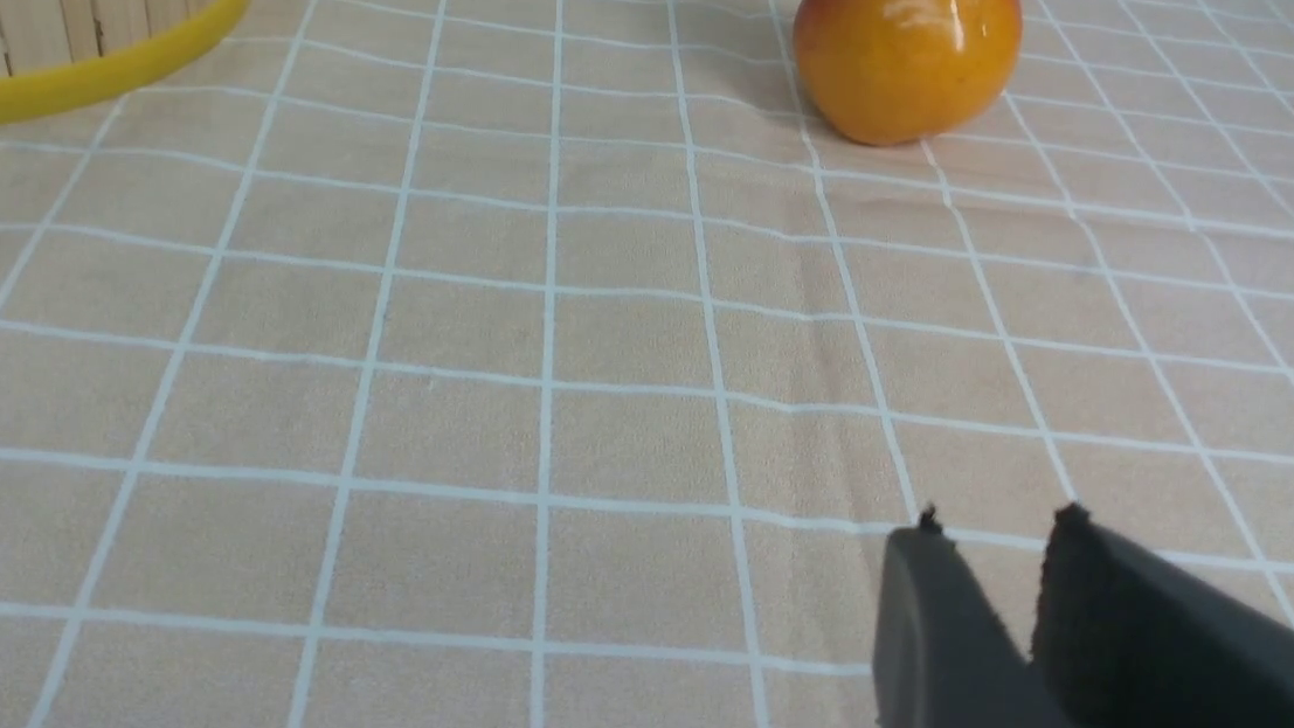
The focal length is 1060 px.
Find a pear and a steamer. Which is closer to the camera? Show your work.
Pear: at (906, 26), depth ≈ 36.8 cm
Steamer: at (20, 39), depth ≈ 32.6 cm
Depths: 32.6 < 36.8
Answer: steamer
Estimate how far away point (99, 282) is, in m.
0.294
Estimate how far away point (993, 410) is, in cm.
30.8
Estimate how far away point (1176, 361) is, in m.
0.337
